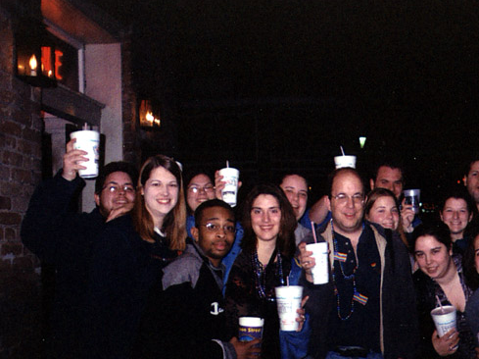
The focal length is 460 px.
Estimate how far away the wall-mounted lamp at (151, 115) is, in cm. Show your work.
Edges: (146, 99), (146, 128)
True size ≈ 38.0 cm
Size in pixels = 128 − 99 = 29 px
Depth = focal length × true size / size in pixels = 460 × 38.0 / 29 = 602.8 cm
